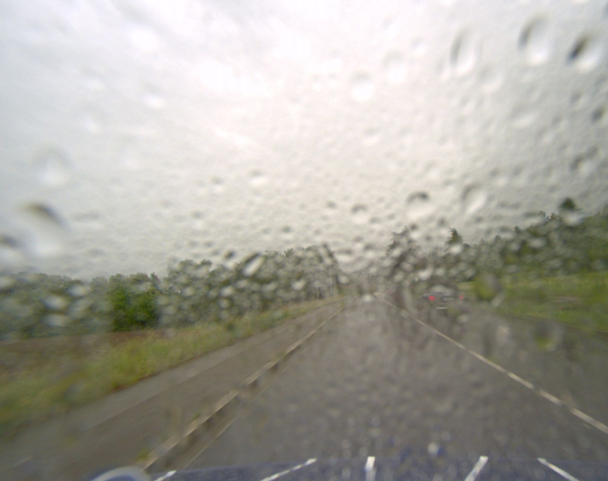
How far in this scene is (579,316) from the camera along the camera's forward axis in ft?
33.6

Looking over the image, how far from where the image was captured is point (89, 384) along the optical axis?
20.1 ft

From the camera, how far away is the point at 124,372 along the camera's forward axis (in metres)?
6.81

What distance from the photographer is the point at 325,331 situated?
43.0 feet

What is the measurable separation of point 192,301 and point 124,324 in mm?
15564

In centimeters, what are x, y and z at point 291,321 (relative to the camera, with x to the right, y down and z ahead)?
(-53, 393, 1601)

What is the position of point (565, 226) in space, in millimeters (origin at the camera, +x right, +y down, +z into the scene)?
(57070, -3590, 64188)

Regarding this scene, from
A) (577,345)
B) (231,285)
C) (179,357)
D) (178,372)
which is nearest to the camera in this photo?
(178,372)

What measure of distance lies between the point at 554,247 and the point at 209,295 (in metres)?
70.1

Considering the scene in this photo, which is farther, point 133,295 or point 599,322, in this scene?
point 133,295

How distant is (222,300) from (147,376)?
169ft

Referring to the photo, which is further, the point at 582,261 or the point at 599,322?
the point at 582,261

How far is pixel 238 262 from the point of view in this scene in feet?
205

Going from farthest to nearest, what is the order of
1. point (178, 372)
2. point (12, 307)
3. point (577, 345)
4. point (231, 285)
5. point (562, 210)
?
point (12, 307) → point (562, 210) → point (231, 285) → point (577, 345) → point (178, 372)

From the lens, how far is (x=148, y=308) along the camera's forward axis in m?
72.3

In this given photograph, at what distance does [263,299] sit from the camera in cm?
5811

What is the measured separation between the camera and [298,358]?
7.99 meters

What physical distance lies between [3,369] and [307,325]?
3555 centimetres

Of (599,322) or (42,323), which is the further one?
(42,323)

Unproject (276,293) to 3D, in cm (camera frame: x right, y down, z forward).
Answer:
(-417, 916, 5745)

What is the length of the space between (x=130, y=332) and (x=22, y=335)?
1056 inches

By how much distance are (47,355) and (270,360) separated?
47.3 metres

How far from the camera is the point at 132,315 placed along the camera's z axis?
7217cm
